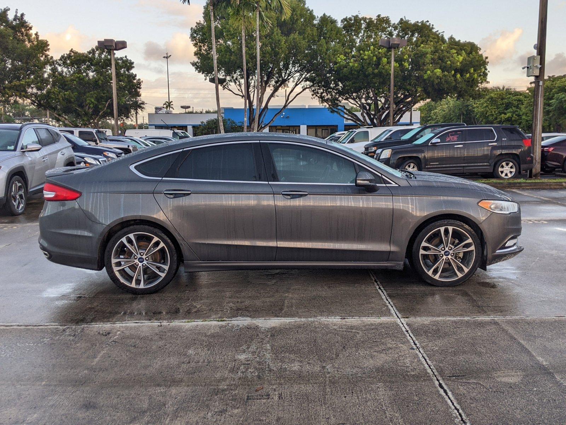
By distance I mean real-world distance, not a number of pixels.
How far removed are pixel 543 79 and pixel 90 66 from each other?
45391 millimetres

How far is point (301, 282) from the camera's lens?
5.53 m

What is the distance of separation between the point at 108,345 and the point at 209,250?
4.70ft

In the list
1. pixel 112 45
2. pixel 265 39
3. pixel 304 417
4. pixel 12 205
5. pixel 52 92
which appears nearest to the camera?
pixel 304 417

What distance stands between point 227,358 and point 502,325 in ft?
7.70

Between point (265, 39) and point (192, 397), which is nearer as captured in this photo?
point (192, 397)

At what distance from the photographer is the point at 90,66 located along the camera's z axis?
5003 cm

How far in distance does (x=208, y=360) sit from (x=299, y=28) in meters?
41.0

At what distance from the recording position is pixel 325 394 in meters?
3.19

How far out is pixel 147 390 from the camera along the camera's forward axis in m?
3.26

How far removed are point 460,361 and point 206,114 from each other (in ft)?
206

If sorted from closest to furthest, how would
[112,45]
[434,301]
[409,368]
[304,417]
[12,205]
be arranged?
[304,417]
[409,368]
[434,301]
[12,205]
[112,45]

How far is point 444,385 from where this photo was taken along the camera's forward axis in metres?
3.28

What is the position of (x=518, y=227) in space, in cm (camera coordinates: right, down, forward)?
(250, 16, 533)

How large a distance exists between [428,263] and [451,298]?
45 centimetres

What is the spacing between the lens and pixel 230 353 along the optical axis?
377cm

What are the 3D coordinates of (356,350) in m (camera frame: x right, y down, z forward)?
(0.55, 1.04, 3.78)

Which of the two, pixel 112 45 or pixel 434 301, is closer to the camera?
pixel 434 301

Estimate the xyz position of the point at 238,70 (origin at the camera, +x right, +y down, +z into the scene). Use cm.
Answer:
(-362, -1168, 4125)

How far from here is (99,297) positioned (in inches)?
202

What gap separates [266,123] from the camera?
5516 centimetres

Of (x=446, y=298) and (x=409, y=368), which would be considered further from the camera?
(x=446, y=298)

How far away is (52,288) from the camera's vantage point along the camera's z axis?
5.44 m
